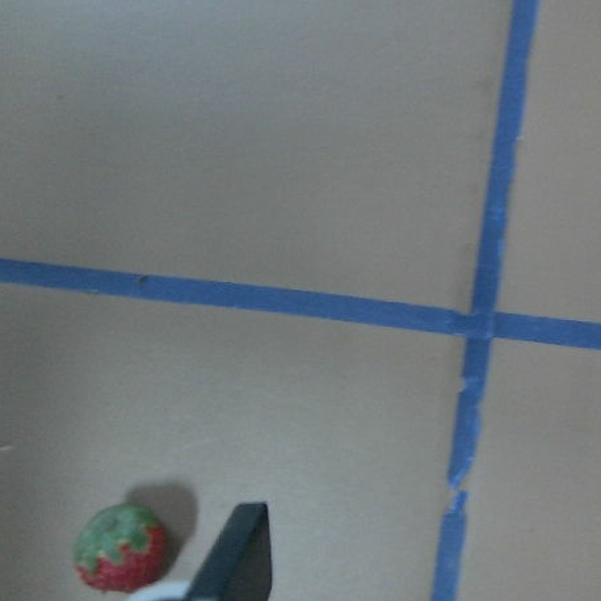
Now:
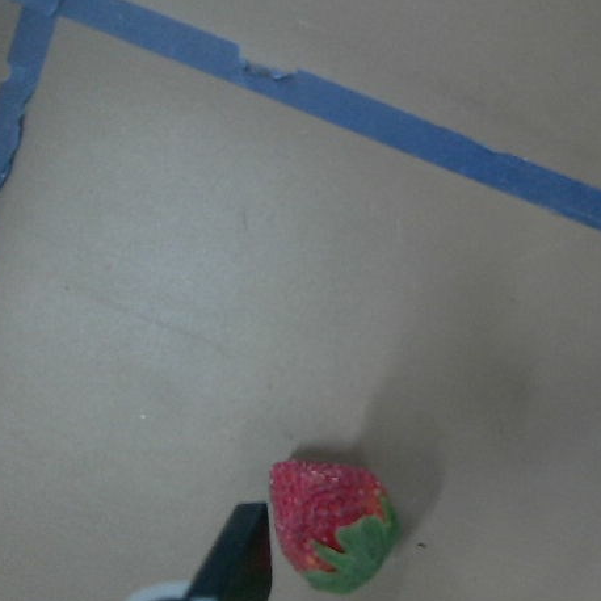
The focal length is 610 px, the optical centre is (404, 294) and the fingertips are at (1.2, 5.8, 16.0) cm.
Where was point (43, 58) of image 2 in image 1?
[487, 369]
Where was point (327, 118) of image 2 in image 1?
out of view
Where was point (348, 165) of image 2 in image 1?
out of view
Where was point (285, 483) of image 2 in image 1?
out of view
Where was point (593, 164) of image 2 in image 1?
out of view
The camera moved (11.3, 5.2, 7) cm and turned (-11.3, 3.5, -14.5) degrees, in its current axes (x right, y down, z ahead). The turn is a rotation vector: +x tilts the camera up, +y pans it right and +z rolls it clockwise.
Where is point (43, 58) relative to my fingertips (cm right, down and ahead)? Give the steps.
Same point in image 1: (487, 369)
Lens distortion: small
Corrected for the turn = (487, 369) rotated by (11.3, -3.5, 14.5) degrees = (443, 263)
Shift in x = 443 - 43 = 400 px
Pixels from centre = 443 - 404 = 39 px
Depth = (focal length * move right - pixels from centre * move ahead) / shift = (610 * 11.3 - 39 * 7) / 400 = (6893 - 273) / 400 = 6620 / 400 = 16.6 cm
Right of the camera = (x - centre x) * depth / focal length = (43 - 404) * 16.6 / 610 = -9.8 cm
Down from the camera = (y - centre y) * depth / focal length = (58 - 294) * 16.6 / 610 = -6.4 cm
From the fingertips = (right, down, depth) - fingertips = (-9.8, -6.4, 16.6) - (1.2, 5.8, 16.0) = (-11.0, -12.2, 0.6) cm
Would the fingertips close on that exact spot? no
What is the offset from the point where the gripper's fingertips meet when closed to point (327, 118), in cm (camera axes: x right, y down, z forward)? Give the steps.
Same point in image 1: out of view, so can't triangulate
Depth by eye ≈ 16.3 cm
Right of the camera = (x - centre x) * depth / focal length = (327 - 404) * 16.3 / 610 = -2.1 cm
Down from the camera = (y - centre y) * depth / focal length = (118 - 294) * 16.3 / 610 = -4.7 cm
From the fingertips = (right, down, depth) - fingertips = (-2.1, -4.7, 16.3) - (1.2, 5.8, 16.0) = (-3.3, -10.5, 0.3) cm
Would the fingertips close on that exact spot? no
